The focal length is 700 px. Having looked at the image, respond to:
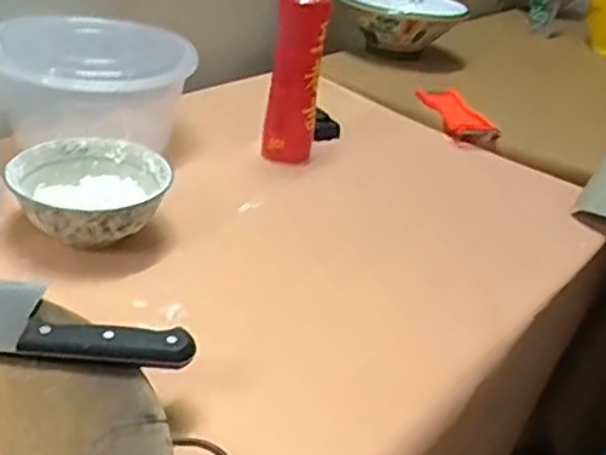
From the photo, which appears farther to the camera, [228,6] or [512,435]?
[228,6]

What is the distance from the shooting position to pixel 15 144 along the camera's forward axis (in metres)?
0.818

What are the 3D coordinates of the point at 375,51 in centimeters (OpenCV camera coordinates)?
(13.2, -32.1, 127.9)

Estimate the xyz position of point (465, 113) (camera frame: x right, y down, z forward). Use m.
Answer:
(0.236, -0.167, 1.028)

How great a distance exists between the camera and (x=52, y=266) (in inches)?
24.04

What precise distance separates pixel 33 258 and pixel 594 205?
60.2cm

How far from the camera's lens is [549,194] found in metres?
0.850

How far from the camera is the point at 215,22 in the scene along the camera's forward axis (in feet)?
3.902

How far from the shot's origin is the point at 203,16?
119.0 cm

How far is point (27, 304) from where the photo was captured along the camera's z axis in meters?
0.494

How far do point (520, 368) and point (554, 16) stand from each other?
38.01 inches

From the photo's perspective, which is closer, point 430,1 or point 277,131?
point 277,131

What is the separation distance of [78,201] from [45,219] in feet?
0.313

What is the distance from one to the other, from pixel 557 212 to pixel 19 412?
2.100 feet

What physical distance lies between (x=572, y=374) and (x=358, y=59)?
0.660m

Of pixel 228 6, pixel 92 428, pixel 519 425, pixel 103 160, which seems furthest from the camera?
pixel 228 6

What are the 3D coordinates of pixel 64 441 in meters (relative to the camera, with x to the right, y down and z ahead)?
(-0.138, 0.124, 0.402)

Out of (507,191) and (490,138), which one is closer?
(507,191)

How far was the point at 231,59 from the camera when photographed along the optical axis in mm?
1222

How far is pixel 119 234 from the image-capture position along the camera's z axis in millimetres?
614

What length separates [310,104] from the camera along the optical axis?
83.5 centimetres

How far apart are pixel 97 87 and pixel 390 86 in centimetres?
62.4

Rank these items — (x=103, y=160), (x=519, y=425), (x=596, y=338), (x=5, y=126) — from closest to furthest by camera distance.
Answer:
(x=103, y=160)
(x=5, y=126)
(x=596, y=338)
(x=519, y=425)
